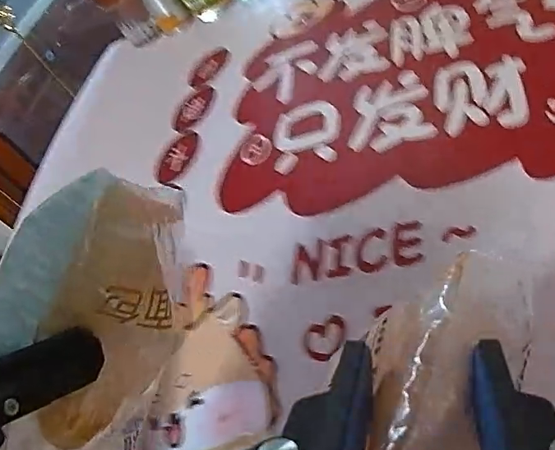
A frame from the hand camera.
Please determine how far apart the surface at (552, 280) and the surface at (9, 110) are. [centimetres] I'd say 128.6 centimetres.
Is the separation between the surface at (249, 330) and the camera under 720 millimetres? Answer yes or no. yes
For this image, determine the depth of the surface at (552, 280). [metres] 0.243 metres from the camera.
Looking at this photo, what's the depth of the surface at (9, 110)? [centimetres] That's 114.7 centimetres.
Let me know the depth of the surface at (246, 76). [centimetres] Depth: 50.4 centimetres.
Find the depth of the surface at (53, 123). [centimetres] It's 121.5 centimetres away.
